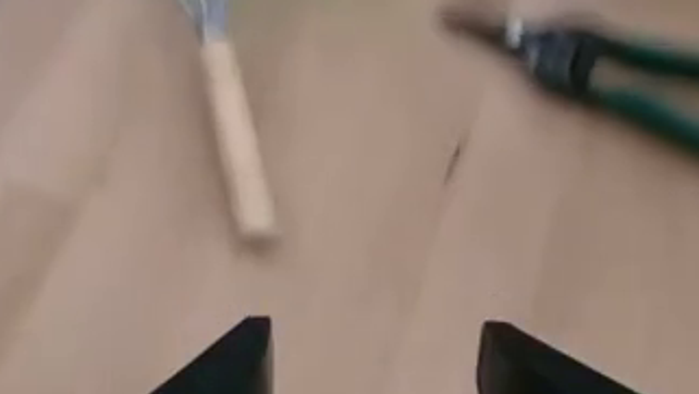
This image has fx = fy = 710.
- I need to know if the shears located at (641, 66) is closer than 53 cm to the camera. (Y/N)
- Y
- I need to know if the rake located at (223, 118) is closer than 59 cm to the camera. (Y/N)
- Y
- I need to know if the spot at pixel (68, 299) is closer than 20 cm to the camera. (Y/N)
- N
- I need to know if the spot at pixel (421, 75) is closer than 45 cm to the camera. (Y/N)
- Y
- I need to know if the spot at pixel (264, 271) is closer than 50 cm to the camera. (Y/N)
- Y
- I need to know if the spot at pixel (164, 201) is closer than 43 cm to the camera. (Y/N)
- Y
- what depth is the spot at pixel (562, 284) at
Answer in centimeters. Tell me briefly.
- About 29.6 cm from the camera.
